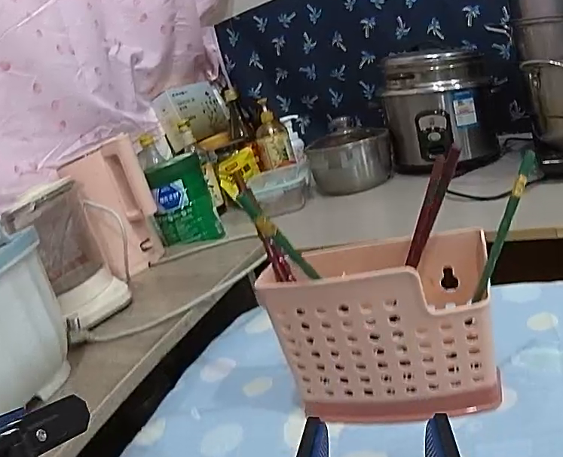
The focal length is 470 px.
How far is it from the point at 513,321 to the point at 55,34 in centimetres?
98.7

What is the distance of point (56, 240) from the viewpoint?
706 millimetres

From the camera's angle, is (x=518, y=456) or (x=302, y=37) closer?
(x=518, y=456)

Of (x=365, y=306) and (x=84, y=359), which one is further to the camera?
(x=84, y=359)

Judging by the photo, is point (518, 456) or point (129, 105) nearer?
point (518, 456)

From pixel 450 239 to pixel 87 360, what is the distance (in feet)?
1.538

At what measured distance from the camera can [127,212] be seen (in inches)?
31.88

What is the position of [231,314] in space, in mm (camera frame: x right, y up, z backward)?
(-81, -134, -734)

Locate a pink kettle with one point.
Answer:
(117, 214)

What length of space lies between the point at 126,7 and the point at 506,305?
3.589 feet

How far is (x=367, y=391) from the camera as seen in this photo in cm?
38.1

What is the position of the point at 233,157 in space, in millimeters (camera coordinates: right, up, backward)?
(-120, 174, -1135)

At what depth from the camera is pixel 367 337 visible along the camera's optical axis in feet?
1.169

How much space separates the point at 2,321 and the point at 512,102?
116.3 cm

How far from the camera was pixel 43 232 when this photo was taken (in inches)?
26.52

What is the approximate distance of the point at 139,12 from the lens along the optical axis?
107.5 cm

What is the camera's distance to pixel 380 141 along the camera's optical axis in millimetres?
962

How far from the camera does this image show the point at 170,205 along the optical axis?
2.899 ft
